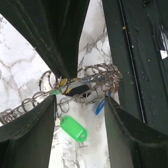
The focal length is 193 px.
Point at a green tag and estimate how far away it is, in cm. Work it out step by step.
Location: (73, 128)
Opposite edges: (61, 118), (86, 139)
Size in the image = √((86 − 61)² + (139 − 118)²) = 33 px
True size ≈ 5.1 cm
Distance = focal length × true size / size in the image = 193 × 5.1 / 33 = 29.8 cm
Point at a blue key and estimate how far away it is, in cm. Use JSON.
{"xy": [100, 107], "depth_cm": 30.7}
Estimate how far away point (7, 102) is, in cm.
30.8
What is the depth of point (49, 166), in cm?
28.8
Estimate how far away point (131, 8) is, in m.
0.35
